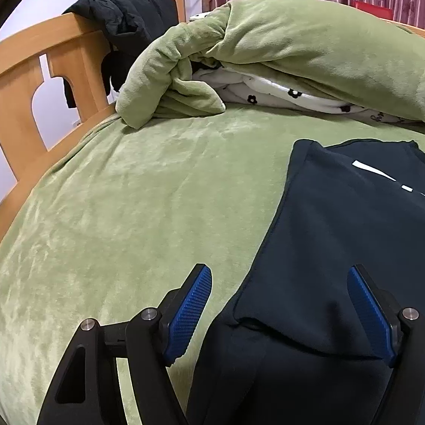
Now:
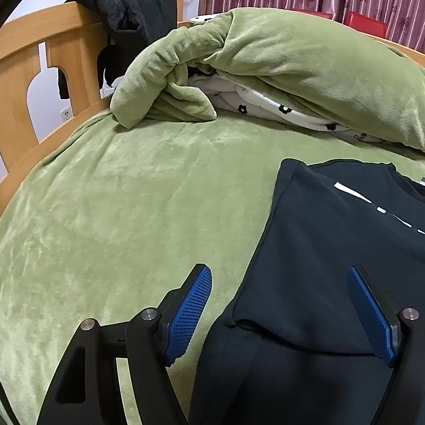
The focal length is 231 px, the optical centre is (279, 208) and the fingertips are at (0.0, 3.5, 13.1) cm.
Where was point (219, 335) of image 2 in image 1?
[220, 335]
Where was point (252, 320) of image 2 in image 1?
[256, 319]
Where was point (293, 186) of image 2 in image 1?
[307, 166]
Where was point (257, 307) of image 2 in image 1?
[263, 303]
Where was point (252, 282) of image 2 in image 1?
[258, 274]
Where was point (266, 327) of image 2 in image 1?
[272, 326]
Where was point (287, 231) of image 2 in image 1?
[300, 214]
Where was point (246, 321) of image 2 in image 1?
[250, 319]
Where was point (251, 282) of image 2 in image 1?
[257, 274]
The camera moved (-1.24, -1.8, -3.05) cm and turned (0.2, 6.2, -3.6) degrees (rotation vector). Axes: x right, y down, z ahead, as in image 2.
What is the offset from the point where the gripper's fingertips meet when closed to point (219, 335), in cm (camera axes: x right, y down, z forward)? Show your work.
In image 1: (220, 335)
Lens distortion: noticeable, but triangulation still works here
Corrected for the turn = (220, 335) rotated by (-0.2, -6.2, 3.6) degrees = (184, 336)
Shift in x = 184 - 219 = -35 px
Pixels from centre = 184 - 279 = -95 px
Depth = (focal length * move right - pixels from centre * move ahead) / shift = (231 * (-1.24) - (-95) * (-3.05)) / (-35) = (-286.44 - 289.75) / (-35) = -576.19 / (-35) = 16.5 cm
Right of the camera ~ -4.9 cm
Down from the camera ~ 10.5 cm
Offset = (right, down, depth) - fingertips = (-4.9, 10.5, 16.5) - (0.0, 3.5, 13.1) = (-4.9, 7.0, 3.4) cm
Between the fingers? no
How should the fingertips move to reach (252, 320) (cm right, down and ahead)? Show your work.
In image 1: (256, 319)
Lens distortion: noticeable, but triangulation still works here
Corrected for the turn = (256, 319) rotated by (-0.2, -6.2, 3.6) degrees = (223, 320)
Shift in x = 223 - 252 = -29 px
Pixels from centre = 223 - 279 = -56 px
Depth = (focal length * move right - pixels from centre * move ahead) / shift = (231 * (-1.24) - (-56) * (-3.05)) / (-29) = (-286.44 - 170.8) / (-29) = -457.24 / (-29) = 15.8 cm
Right of the camera ~ -2.1 cm
Down from the camera ~ 8.4 cm
Offset = (right, down, depth) - fingertips = (-2.1, 8.4, 15.8) - (0.0, 3.5, 13.1) = (-2.1, 4.9, 2.7) cm
Between the fingers? no
